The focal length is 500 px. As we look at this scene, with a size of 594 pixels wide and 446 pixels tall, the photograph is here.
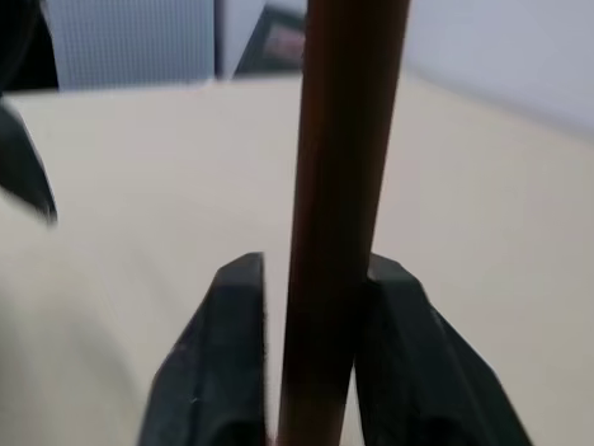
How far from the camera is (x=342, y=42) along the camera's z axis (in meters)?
0.065

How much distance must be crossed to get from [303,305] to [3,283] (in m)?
0.256

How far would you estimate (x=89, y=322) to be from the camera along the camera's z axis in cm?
25.2

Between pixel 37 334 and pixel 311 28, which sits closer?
pixel 311 28

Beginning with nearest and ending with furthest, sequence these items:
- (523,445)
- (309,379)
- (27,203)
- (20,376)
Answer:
(523,445)
(309,379)
(27,203)
(20,376)

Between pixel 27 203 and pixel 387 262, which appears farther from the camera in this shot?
pixel 27 203

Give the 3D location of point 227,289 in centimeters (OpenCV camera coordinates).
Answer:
(-1.1, 1.0, 7.8)

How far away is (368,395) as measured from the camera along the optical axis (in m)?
0.078

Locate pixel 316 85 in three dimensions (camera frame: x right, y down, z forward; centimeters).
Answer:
(0.3, -1.9, 6.8)

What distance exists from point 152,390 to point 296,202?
0.110 feet

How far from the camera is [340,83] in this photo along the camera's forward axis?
0.067m

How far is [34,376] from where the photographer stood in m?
0.219

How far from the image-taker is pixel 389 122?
0.233 feet

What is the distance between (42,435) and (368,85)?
0.657 ft

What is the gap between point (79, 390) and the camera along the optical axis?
0.215 m

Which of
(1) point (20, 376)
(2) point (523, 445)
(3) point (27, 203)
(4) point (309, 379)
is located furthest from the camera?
(1) point (20, 376)

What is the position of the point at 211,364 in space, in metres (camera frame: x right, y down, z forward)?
(-0.011, 0.018, 0.064)

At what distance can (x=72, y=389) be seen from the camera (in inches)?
8.49

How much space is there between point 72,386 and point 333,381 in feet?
0.576

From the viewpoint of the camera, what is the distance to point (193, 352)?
0.221 ft

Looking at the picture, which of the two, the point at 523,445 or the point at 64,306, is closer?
the point at 523,445
